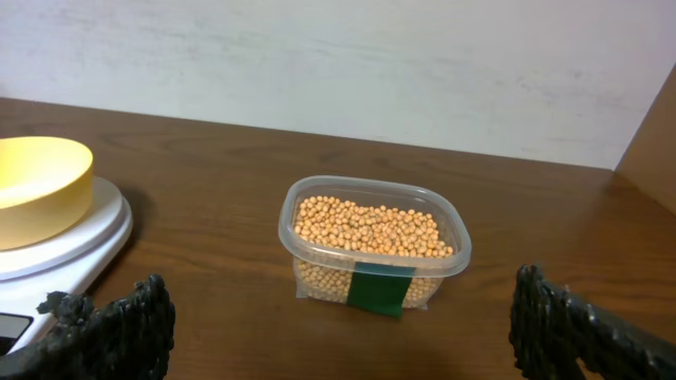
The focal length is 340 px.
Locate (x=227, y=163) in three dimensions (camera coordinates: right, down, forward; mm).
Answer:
(-154, -36, 492)

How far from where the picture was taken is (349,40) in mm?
545

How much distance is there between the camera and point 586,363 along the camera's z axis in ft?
0.203

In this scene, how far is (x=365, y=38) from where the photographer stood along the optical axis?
544 mm

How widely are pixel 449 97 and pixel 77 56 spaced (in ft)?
2.030

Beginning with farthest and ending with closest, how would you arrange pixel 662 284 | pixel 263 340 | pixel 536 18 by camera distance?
1. pixel 536 18
2. pixel 662 284
3. pixel 263 340

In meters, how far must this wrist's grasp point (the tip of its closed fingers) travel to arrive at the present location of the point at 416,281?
0.192

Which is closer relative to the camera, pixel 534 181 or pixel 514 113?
pixel 534 181

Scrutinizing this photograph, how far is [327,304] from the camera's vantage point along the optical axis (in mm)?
298

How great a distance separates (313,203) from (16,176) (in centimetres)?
27.3

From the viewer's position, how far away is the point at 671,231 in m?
0.469

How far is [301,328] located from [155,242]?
17.7 centimetres

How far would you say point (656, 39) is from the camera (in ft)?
1.814

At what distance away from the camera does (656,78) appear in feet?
1.908

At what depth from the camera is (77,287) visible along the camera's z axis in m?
0.263

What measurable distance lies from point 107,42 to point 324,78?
0.350 m

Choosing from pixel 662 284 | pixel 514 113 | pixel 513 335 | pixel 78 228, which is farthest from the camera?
pixel 514 113

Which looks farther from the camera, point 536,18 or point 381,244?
point 536,18

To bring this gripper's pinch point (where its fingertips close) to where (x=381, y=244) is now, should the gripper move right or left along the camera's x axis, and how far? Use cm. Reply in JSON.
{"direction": "right", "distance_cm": 3.9}

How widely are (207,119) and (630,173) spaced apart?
78.3 centimetres

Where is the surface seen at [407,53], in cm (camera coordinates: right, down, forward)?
(11.8, -21.9, 55.5)

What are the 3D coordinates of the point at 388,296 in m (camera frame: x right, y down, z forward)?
(0.044, 0.090, 0.284)

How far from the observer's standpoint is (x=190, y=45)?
54.4 cm

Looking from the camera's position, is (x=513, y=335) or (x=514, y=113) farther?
(x=514, y=113)

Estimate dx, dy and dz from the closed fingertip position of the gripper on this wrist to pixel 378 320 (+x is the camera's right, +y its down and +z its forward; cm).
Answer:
(3.7, 7.7, 19.5)

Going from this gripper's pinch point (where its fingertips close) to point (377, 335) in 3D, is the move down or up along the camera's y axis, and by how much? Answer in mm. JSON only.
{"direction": "down", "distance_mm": 85}
